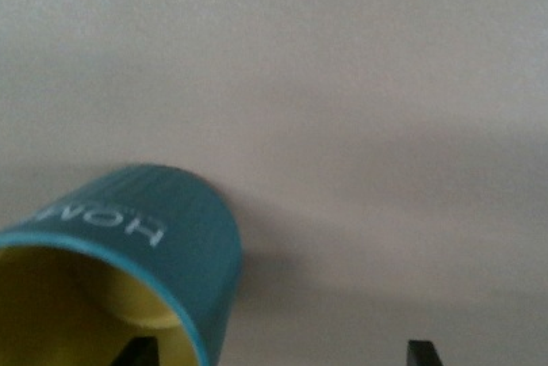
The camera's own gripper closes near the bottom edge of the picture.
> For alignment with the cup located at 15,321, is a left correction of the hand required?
yes
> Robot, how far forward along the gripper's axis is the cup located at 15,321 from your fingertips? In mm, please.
I'd say 14 mm.
